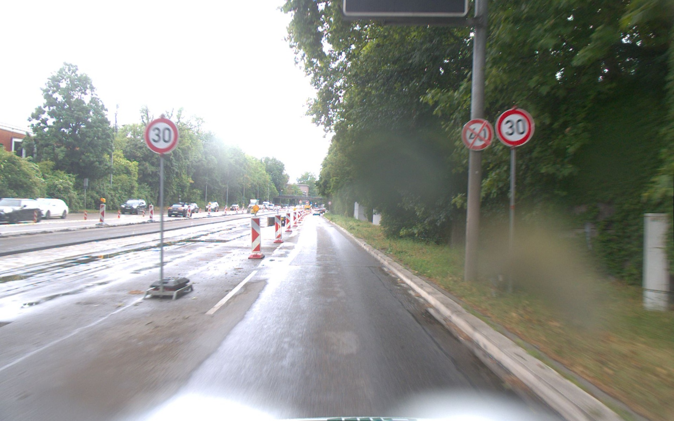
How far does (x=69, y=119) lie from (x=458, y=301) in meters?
57.5

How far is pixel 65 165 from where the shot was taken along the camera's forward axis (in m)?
58.8

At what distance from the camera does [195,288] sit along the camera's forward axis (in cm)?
1078

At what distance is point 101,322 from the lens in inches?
300

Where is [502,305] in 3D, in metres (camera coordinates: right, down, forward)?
(2.31, 1.36, 8.21)

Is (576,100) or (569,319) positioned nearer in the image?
(569,319)

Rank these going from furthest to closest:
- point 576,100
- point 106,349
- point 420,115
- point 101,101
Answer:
point 101,101
point 420,115
point 576,100
point 106,349

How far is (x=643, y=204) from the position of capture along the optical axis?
1120 centimetres

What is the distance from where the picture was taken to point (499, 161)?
12.8 meters

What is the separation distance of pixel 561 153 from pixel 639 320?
18.8 ft

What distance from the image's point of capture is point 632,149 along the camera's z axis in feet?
37.6

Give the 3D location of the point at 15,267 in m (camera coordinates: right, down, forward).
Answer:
(-7.95, 1.41, 13.79)

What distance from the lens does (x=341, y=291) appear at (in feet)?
35.9

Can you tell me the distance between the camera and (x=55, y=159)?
5750 centimetres

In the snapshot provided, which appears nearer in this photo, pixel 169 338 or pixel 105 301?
pixel 169 338

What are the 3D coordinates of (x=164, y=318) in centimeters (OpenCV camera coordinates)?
(-250, 149, 796)

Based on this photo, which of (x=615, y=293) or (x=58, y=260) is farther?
(x=58, y=260)

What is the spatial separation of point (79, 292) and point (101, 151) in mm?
56936

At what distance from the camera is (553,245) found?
12571 millimetres

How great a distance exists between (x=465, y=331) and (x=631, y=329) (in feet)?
6.42

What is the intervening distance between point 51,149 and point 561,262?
5598 centimetres

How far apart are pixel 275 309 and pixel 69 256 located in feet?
36.6

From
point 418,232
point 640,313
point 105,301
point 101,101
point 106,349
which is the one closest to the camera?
point 106,349
